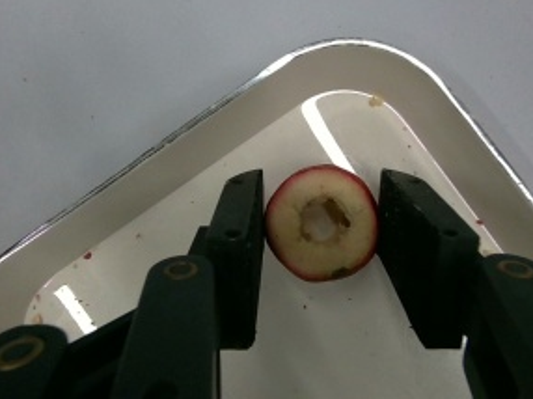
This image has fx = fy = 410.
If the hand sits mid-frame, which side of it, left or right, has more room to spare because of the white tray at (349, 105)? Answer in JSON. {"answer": "left"}
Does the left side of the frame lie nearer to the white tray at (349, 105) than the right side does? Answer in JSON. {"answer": "no"}
